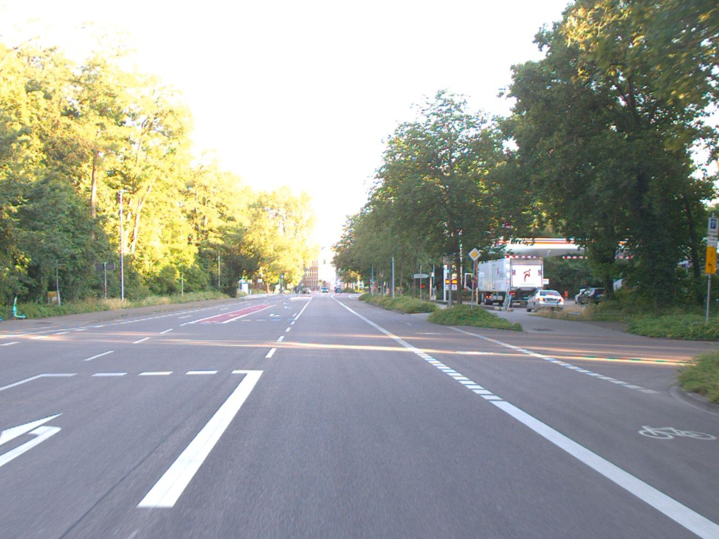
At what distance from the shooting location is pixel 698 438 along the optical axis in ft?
32.2

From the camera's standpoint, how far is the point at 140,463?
25.4 feet

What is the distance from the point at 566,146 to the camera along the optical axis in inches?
1483

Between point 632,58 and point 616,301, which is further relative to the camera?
point 616,301

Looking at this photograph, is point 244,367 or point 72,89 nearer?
point 244,367

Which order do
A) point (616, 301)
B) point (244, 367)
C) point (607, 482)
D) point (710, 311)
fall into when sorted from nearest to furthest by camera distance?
point (607, 482), point (244, 367), point (710, 311), point (616, 301)

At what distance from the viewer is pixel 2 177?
40.4 meters

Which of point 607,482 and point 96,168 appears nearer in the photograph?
point 607,482

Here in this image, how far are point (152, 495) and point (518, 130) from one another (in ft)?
129

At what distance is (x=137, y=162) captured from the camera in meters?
77.0

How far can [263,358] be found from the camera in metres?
19.4

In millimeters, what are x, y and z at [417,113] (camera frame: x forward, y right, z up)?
(41682, 2641, 6855)

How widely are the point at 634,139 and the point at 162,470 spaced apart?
3167 centimetres

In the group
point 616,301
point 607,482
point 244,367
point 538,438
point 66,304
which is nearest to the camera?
point 607,482

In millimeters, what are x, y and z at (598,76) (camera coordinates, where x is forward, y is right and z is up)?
(10316, 2711, 2082)

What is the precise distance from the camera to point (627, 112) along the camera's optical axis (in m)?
45.8

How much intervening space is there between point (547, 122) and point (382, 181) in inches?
314

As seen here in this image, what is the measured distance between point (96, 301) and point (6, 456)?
5407 cm

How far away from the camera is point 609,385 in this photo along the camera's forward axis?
15116 millimetres

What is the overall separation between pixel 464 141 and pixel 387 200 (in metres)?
5.02

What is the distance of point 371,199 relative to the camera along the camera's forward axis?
4208cm

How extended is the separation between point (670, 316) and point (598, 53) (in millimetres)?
24063

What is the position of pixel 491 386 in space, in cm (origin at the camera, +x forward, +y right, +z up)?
(1447, 211, -179)
